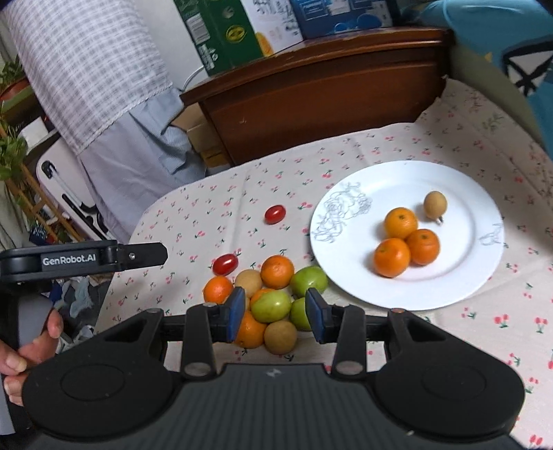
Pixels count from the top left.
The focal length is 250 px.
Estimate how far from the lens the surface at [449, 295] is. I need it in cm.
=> 16.3 centimeters.
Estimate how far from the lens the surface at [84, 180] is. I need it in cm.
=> 63.4 centimeters.
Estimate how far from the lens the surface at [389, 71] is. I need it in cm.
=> 32.7 centimeters.
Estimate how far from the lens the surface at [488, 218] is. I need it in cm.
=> 19.0 centimeters.
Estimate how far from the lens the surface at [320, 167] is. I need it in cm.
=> 36.7 centimeters.
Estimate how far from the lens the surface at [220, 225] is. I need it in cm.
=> 35.4 centimeters.
